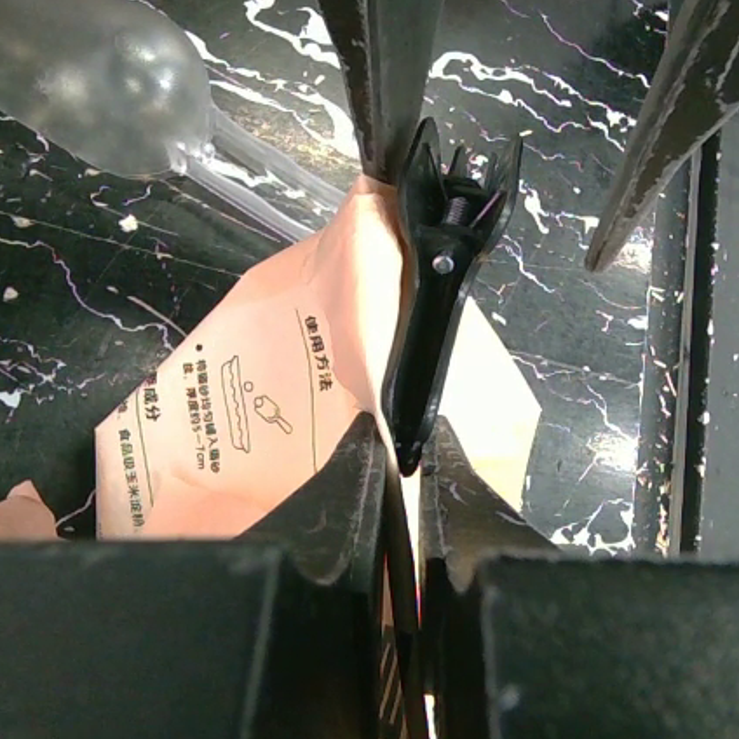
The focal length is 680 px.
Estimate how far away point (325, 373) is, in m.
0.165
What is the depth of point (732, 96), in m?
0.102
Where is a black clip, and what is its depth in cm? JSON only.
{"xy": [452, 215], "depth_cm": 14.6}
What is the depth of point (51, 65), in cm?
25.1
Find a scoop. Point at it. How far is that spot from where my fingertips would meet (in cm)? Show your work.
Where the fingertips would meet: pixel (401, 432), depth ≈ 14.9 cm
Scoop: pixel (77, 60), depth ≈ 25.4 cm
Ahead = object depth - fingertip depth = 25.4 - 14.9 = 10.5 cm
Right of the fingertips ≈ -12.4 cm
Down from the fingertips ≈ -12.7 cm
Total distance = √(ahead² + right² + down²) = √(10.5² + (-12.4)² + (-12.7)²) = 20.6 cm
